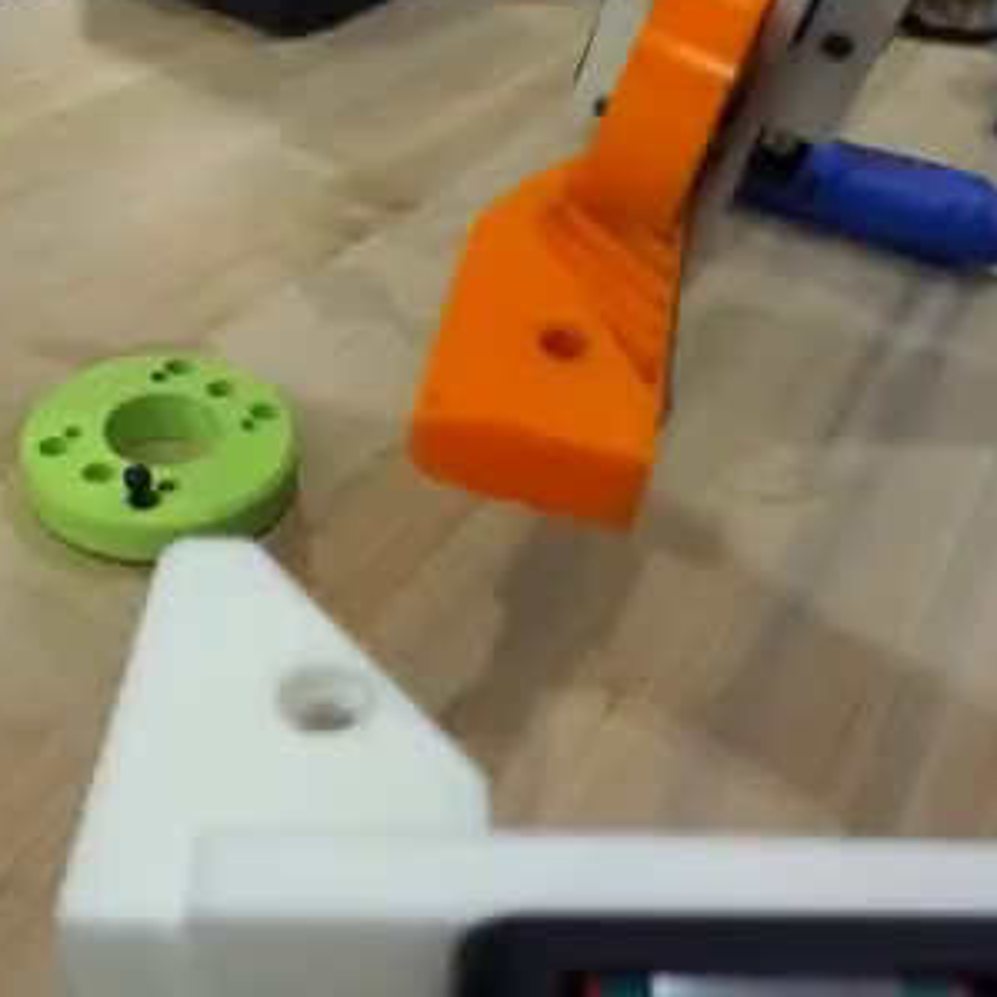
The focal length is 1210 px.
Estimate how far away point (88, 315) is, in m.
0.478
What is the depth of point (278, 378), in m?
0.463
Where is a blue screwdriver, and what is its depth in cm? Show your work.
Location: (881, 198)
Opposite edges: (897, 247), (920, 160)
Span in pixels = √((920 − 897)² + (247 − 160)²) = 90 px
Real span ≈ 4.3 cm
Depth = focal length × real span ÷ span in pixels = 1210 × 4.3 ÷ 90 = 57.8 cm
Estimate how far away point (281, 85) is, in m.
0.673
